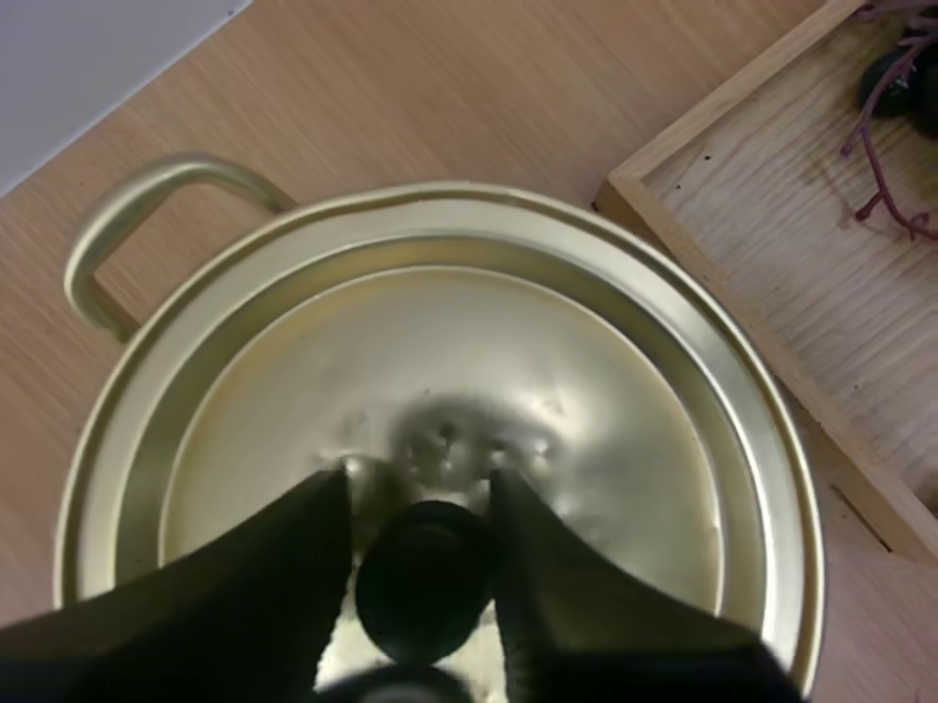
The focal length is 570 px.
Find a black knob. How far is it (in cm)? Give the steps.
Location: (427, 579)
Opposite edges: (380, 649), (473, 516)
Apparent size = √((473 - 380)² + (649 - 516)²) = 162 px
Real size ≈ 3.1 cm
Distance = focal length × real size / apparent size = 570 × 3.1 / 162 = 10.9 cm
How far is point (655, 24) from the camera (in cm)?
21.6
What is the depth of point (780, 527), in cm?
12.7
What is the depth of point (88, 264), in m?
0.122
